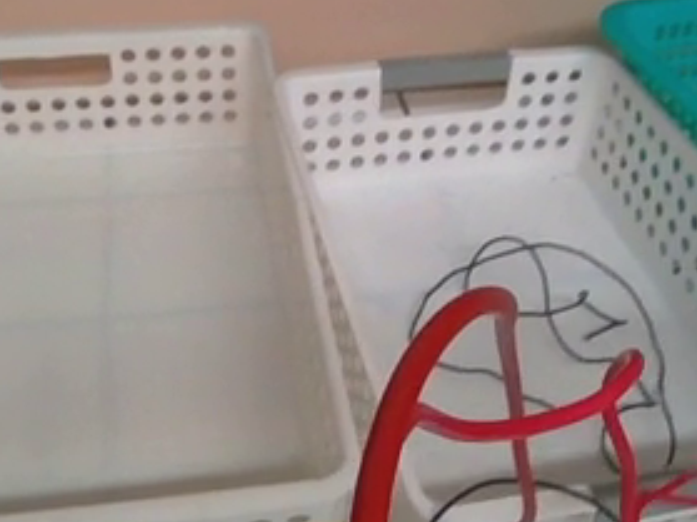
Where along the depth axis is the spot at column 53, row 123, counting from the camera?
The photo places the spot at column 53, row 123 at a depth of 59.9 cm.
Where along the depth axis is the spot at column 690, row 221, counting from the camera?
The spot at column 690, row 221 appears at a camera distance of 52.2 cm.
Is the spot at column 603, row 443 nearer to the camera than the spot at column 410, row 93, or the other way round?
In the comparison between the spot at column 410, row 93 and the spot at column 603, row 443, the closer to the camera is the spot at column 603, row 443.
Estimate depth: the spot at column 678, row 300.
From the viewpoint of this photo, the spot at column 678, row 300 is 53.9 cm away.
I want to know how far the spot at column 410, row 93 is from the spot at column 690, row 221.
The distance of the spot at column 410, row 93 from the spot at column 690, row 221 is about 17.2 cm.
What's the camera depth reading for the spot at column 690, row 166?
The spot at column 690, row 166 lies at roughly 51.4 cm from the camera.
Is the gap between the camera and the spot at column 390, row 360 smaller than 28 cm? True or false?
false
